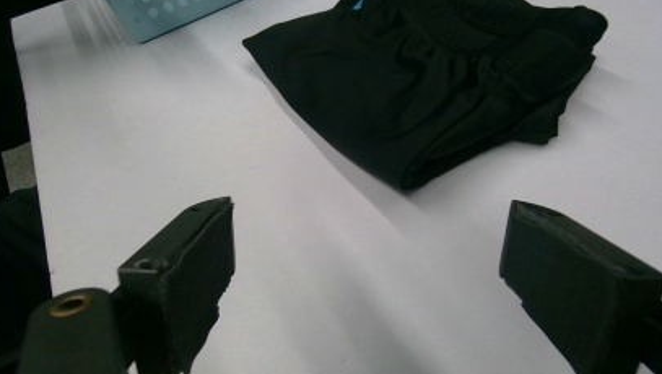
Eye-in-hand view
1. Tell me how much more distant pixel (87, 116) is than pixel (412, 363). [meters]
The range offset of pixel (87, 116) beyond pixel (412, 363) is 0.147m.
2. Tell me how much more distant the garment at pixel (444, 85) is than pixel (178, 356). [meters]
The range offset of the garment at pixel (444, 85) beyond pixel (178, 356) is 0.156m.
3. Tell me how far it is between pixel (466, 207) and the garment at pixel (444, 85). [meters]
The straight-line distance between pixel (466, 207) and the garment at pixel (444, 85) is 0.081m.
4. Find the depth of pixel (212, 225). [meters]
The distance between the lens and pixel (212, 225) is 0.080m.
